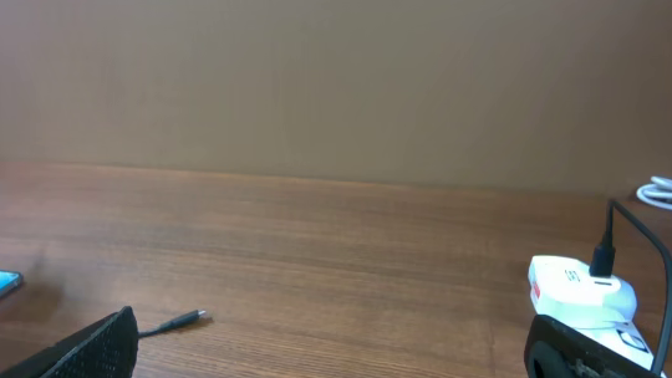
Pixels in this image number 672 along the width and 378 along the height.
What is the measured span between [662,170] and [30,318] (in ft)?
2.532

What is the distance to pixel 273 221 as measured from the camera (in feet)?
1.729

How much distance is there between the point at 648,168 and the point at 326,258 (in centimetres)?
47.0

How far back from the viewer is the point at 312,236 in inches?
19.41

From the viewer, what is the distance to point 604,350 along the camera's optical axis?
2.92 inches

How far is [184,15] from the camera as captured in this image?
1.918 ft

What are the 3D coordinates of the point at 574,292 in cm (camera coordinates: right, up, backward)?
(18.2, -7.9, -30.8)

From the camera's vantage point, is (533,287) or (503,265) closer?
(533,287)

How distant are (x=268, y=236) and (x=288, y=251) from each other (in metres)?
0.043

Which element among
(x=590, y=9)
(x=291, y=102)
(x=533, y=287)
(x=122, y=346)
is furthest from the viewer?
(x=291, y=102)

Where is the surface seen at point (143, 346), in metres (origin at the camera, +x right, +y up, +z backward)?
(-0.162, -0.133, -0.337)

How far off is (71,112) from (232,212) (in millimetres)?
385

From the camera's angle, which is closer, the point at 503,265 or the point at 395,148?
the point at 503,265

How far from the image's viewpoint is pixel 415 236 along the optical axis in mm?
489

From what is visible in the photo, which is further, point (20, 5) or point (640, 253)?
point (20, 5)

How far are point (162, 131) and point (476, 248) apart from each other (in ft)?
1.728

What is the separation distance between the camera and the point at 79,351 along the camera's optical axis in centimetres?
7.3

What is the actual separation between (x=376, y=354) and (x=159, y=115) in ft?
1.752

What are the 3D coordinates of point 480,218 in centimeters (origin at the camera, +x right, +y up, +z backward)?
(18.9, -3.8, -52.8)

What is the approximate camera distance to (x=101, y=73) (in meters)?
0.651

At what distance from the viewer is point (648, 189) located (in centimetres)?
56.2

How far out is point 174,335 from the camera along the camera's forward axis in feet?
1.143

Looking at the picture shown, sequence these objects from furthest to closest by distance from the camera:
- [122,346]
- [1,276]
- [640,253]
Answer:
[640,253]
[1,276]
[122,346]
